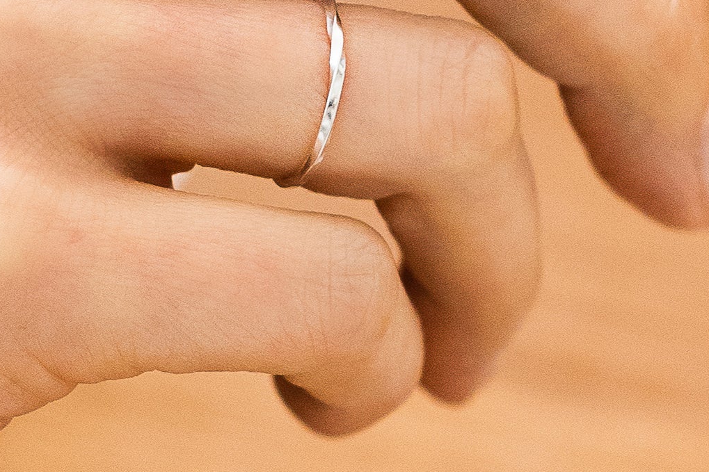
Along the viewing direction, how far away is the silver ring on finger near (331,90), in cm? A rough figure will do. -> 15 cm.
